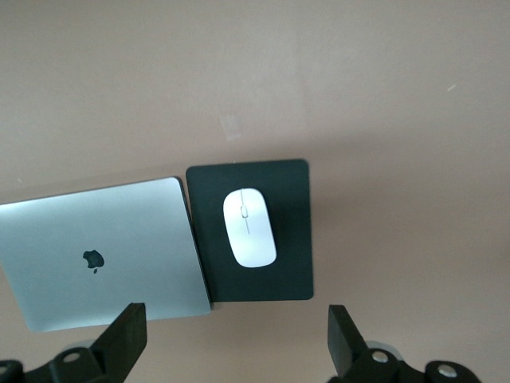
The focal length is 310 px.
Only counting the approach direction, the white mouse is forward of the fingertip plane by 245 mm.
Only counting the approach direction, the closed silver laptop is forward of the fingertip plane by 271 mm.
Measured against the claw, the closed silver laptop lies left.
